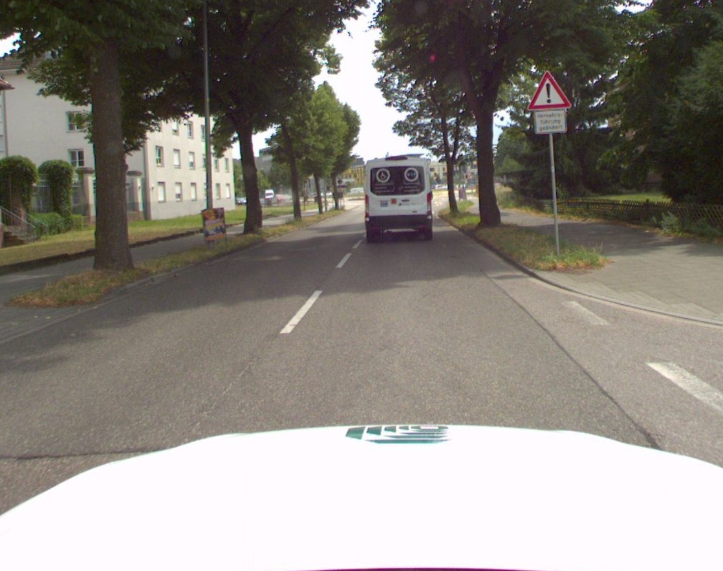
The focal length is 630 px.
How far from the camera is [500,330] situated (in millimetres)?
6712

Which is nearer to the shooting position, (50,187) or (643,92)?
(643,92)

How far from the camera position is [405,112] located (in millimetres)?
32988

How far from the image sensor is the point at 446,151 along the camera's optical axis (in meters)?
32.3

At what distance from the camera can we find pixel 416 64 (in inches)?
812

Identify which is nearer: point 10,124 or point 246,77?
point 246,77

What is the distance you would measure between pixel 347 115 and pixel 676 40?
34.6 metres

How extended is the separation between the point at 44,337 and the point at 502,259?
8.78 m

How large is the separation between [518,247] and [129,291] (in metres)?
8.08

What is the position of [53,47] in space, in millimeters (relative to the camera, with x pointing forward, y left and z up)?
(10451, 5229, 4003)

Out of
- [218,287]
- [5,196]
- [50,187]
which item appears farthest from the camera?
[50,187]

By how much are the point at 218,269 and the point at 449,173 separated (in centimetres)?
2061

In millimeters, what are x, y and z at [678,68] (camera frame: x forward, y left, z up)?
(20077, -10853, 7254)

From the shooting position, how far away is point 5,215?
2996 centimetres

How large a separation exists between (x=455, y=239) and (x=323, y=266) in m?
6.76

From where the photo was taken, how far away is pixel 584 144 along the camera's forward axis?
140 feet

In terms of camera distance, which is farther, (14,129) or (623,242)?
(14,129)

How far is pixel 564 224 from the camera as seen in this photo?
20564 mm

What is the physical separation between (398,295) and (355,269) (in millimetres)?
3405

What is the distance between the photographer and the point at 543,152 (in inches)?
1672

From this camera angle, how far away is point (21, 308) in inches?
390

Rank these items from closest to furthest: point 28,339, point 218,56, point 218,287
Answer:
1. point 28,339
2. point 218,287
3. point 218,56

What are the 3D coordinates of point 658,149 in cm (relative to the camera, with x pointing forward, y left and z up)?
(1908, -946, 423)
